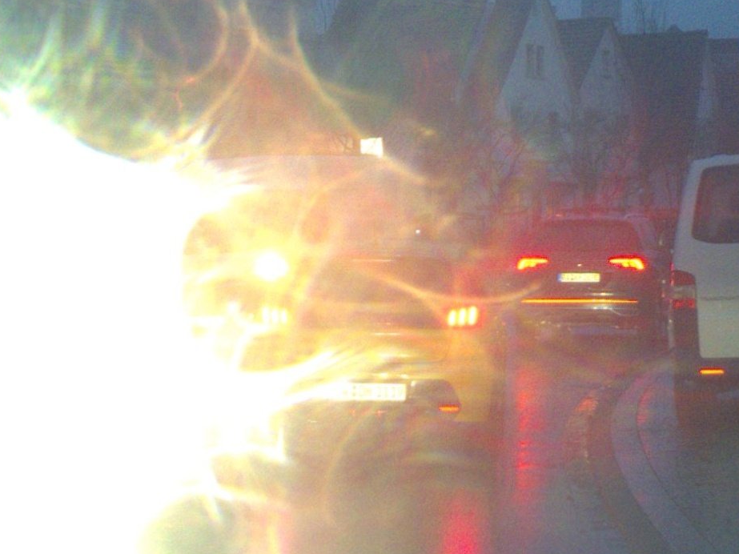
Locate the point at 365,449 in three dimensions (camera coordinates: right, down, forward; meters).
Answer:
(-0.03, 1.09, 17.46)

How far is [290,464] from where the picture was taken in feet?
57.8

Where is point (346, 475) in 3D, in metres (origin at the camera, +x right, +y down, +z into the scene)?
(-0.15, 1.26, 17.45)

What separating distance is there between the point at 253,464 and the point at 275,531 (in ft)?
1.66

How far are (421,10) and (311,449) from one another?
105 feet

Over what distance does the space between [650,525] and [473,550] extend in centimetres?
397

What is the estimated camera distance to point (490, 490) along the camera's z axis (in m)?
17.6

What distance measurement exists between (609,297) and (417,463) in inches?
647

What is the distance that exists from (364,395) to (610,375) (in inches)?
653

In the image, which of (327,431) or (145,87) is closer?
(327,431)

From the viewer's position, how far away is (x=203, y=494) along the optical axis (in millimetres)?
17490

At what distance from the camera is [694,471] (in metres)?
16.6

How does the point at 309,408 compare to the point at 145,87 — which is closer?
the point at 309,408

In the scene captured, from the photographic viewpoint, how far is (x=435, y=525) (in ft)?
57.5

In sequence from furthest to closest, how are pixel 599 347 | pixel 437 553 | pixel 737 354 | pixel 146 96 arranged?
1. pixel 146 96
2. pixel 599 347
3. pixel 737 354
4. pixel 437 553

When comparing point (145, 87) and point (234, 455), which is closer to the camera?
point (234, 455)

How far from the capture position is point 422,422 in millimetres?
17505

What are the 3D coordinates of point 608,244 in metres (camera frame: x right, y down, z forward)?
(2.95, -0.40, 33.79)

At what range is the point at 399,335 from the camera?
57.5 feet

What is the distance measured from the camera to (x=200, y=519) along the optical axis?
17.5 metres

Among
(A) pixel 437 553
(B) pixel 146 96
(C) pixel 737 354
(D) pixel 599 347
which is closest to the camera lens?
(A) pixel 437 553

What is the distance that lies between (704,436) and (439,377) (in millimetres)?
2648

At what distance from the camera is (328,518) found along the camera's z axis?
17547 millimetres
